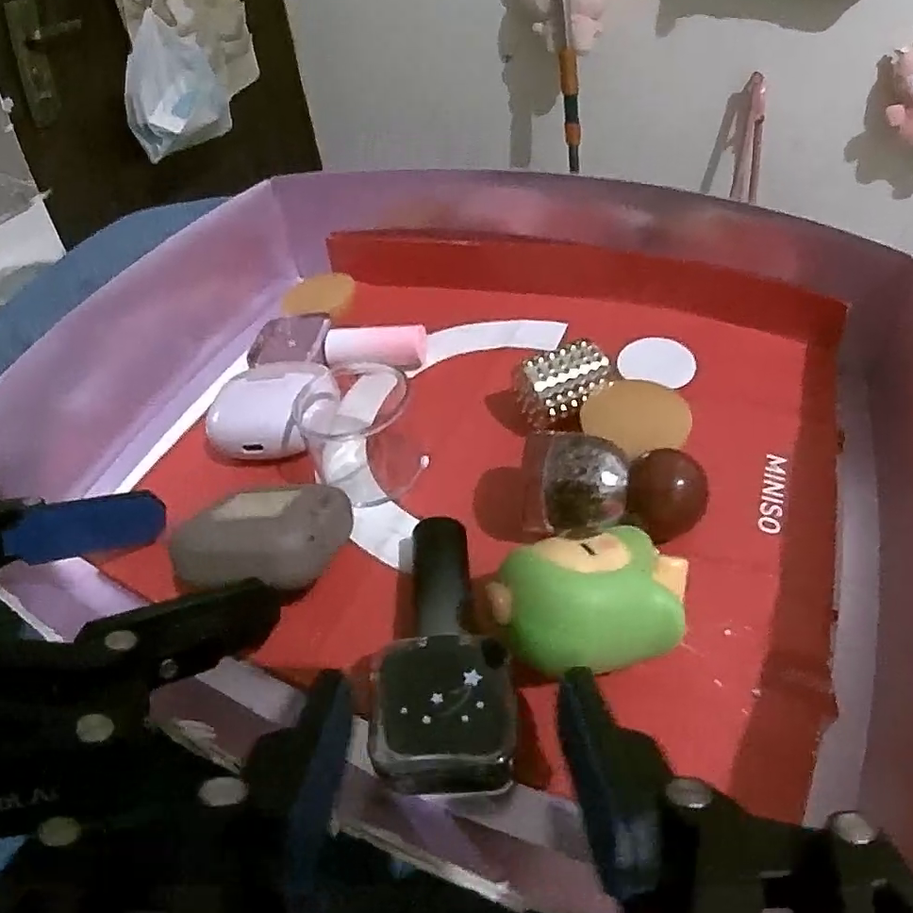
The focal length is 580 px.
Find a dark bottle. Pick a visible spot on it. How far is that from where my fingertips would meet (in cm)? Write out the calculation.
Where the fingertips would meet: pixel (457, 696), depth ≈ 12.9 cm
Dark bottle: pixel (447, 713), depth ≈ 12.5 cm
Ahead = object depth - fingertip depth = 12.5 - 12.9 = -0.4 cm
Right of the fingertips ≈ -0.2 cm
Down from the fingertips ≈ 0.3 cm
Total distance = √(ahead² + right² + down²) = √((-0.4)² + (-0.2)² + 0.3²) = 0.5 cm
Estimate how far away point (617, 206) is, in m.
0.203
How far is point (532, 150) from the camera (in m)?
1.122
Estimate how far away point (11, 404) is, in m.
0.182
